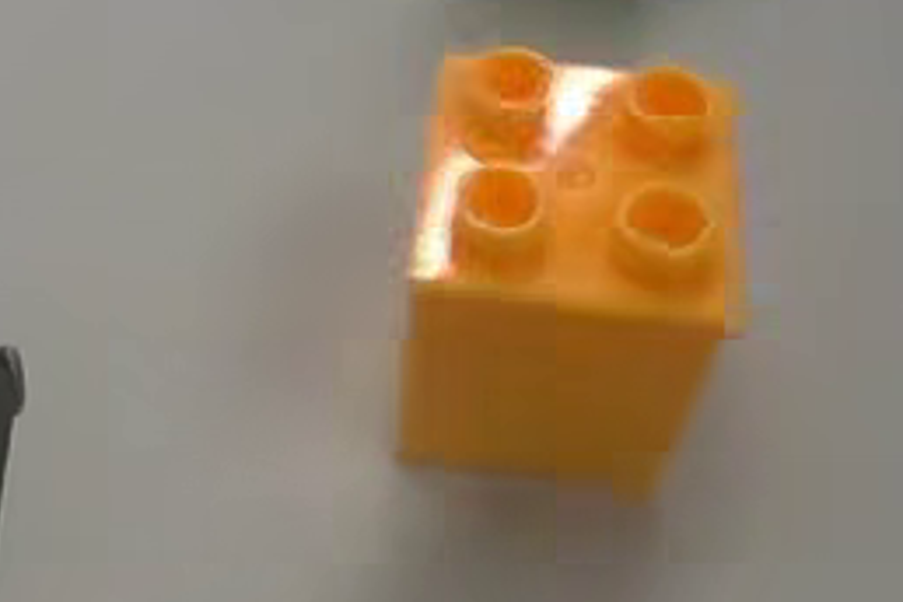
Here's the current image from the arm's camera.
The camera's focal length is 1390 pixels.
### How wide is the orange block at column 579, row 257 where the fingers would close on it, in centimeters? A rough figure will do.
3

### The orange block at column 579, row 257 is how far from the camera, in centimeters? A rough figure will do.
13

